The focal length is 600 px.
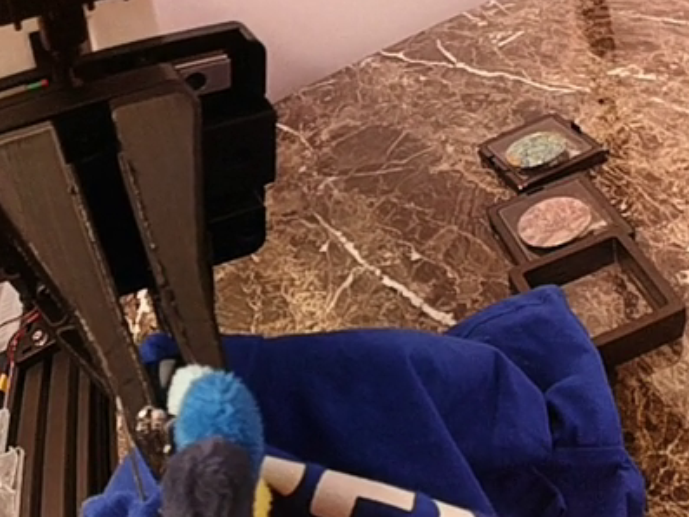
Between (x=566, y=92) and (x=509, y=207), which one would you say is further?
(x=566, y=92)

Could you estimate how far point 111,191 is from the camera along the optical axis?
0.14 meters

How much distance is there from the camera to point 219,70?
151 millimetres

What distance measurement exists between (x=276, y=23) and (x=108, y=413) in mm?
474

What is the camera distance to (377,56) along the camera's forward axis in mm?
665

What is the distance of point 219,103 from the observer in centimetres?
15.8

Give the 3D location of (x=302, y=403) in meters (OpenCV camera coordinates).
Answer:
(-0.011, 0.038, 0.154)

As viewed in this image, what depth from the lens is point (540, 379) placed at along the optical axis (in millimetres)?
242

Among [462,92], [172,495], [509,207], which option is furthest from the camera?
[462,92]

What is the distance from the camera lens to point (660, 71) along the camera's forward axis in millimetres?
433

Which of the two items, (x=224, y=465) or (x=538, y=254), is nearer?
(x=224, y=465)

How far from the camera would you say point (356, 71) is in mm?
646

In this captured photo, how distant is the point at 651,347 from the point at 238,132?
0.698 ft

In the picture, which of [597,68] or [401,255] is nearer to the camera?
[401,255]

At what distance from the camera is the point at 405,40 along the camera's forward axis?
0.67 meters

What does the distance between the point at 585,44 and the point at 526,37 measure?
72 mm

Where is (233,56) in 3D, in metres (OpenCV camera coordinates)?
(-0.029, -0.055, 0.153)

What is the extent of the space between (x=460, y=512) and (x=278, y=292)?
303 millimetres

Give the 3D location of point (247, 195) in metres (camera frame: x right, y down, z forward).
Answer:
(-0.029, -0.019, 0.174)

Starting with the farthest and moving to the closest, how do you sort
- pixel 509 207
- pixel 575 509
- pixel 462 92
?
pixel 462 92 > pixel 509 207 > pixel 575 509

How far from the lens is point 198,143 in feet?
0.41

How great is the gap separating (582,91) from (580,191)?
0.15 metres

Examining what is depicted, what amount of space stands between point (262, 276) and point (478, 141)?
0.634 feet
